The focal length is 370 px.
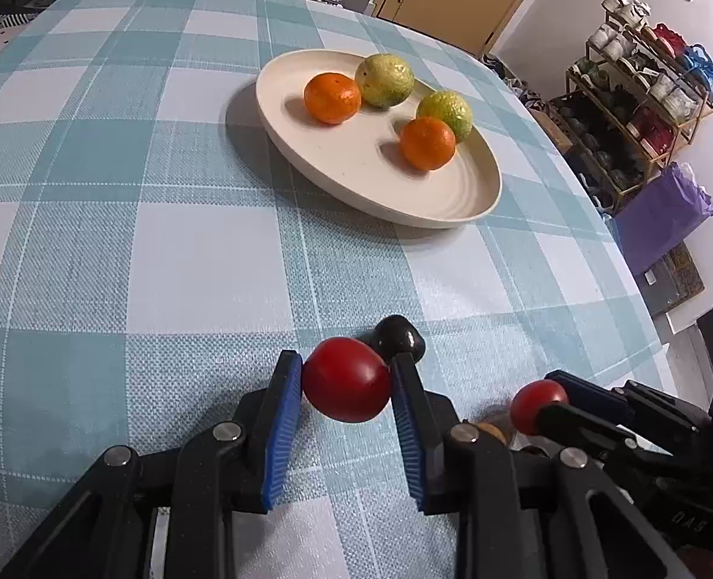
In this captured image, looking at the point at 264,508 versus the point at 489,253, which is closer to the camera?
the point at 264,508

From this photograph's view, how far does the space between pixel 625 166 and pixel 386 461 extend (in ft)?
6.25

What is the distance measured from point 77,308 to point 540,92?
295.3 centimetres

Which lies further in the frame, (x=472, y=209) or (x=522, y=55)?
(x=522, y=55)

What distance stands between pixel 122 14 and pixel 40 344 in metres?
0.37

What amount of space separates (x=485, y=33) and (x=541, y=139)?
111.63 inches

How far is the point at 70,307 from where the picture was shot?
0.421 feet

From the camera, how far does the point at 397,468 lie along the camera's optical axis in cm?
15.5

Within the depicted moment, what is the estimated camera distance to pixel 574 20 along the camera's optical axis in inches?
70.77

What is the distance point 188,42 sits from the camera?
26.1 cm

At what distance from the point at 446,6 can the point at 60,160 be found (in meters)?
3.04

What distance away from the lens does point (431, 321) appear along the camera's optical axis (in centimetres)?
20.4

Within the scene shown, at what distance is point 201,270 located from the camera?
0.17 metres

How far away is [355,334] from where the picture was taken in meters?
0.18

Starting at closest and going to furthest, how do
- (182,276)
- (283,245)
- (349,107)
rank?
(182,276), (283,245), (349,107)

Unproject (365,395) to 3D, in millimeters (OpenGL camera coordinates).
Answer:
(3, -35, -119)

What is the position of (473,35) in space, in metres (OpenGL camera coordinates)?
(0.995, 2.093, -2.411)

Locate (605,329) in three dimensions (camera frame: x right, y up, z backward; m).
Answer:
(0.234, -0.041, -0.288)

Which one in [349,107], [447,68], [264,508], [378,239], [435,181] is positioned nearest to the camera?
[264,508]

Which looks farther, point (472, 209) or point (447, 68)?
point (447, 68)

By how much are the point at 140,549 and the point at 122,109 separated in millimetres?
256

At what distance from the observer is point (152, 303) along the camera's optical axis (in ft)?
0.48

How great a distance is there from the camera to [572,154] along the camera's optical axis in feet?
5.20
